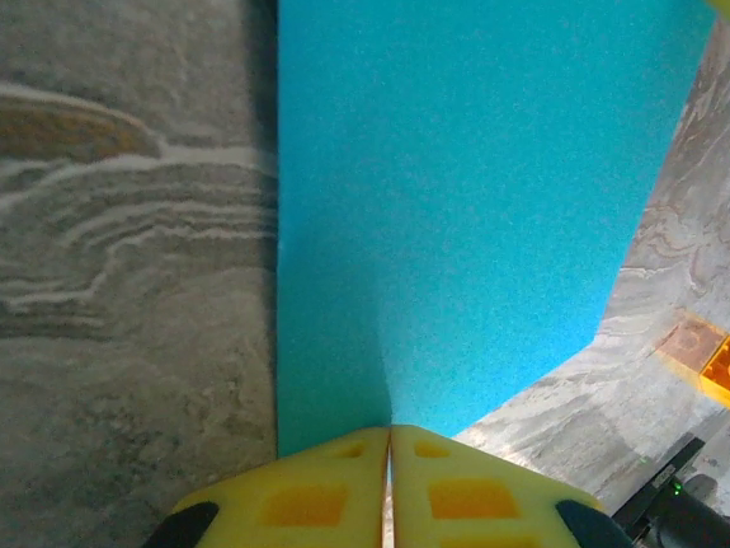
<question>Which is the closer of the two, the surface at (x=698, y=314) or the surface at (x=287, y=413)? Use a full sentence.</question>
<answer>Comparing how far the surface at (x=698, y=314) and the surface at (x=287, y=413) are from the camera, the nearer is the surface at (x=287, y=413).</answer>
<question>Along the viewing direction, how far away is the surface at (x=645, y=24)? A rough figure will do. Use a full sentence.</question>
<answer>The surface at (x=645, y=24) has a depth from the camera of 8 cm.</answer>
<question>Of the two, the surface at (x=719, y=112) and the surface at (x=325, y=296), which one is farther back? Use a full sentence.</question>
<answer>Of the surface at (x=719, y=112) and the surface at (x=325, y=296), the camera is farther from the surface at (x=719, y=112).</answer>
<question>Who's farther from the camera here, the surface at (x=629, y=186) or the surface at (x=384, y=248)? Use a full sentence.</question>
<answer>Ranking the surface at (x=629, y=186) and the surface at (x=384, y=248) by depth, the farther comes out as the surface at (x=629, y=186).</answer>
<question>Give me the direct distance from the surface at (x=384, y=248) to the surface at (x=698, y=314). A rough figure will do. Use a full sentence.</question>
<answer>The surface at (x=698, y=314) lies at a distance from the surface at (x=384, y=248) of about 21 cm.</answer>
<question>The surface at (x=629, y=186) and the surface at (x=325, y=296): distance? A rough figure will do. Use a full sentence.</question>
<answer>The real-world distance between the surface at (x=629, y=186) and the surface at (x=325, y=296) is approximately 8 cm.</answer>
